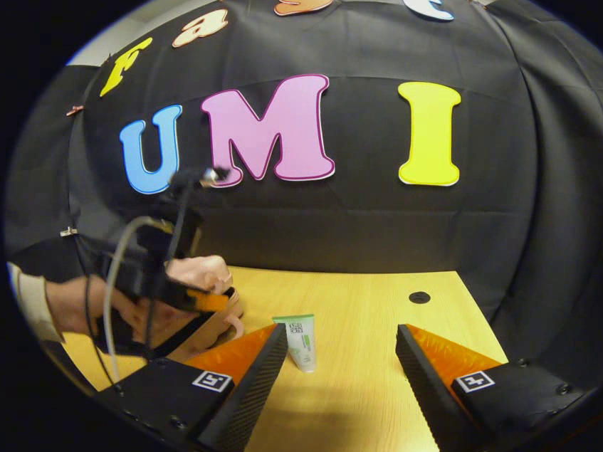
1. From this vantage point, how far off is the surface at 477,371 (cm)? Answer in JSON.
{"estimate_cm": 5.5}
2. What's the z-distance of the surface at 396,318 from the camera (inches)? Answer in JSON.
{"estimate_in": 17.2}
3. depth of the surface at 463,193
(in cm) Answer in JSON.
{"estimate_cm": 48.8}
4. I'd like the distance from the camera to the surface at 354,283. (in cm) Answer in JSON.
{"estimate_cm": 61.9}
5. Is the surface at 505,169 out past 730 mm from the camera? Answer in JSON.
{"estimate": false}
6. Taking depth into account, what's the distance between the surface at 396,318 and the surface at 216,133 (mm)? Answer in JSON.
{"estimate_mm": 691}
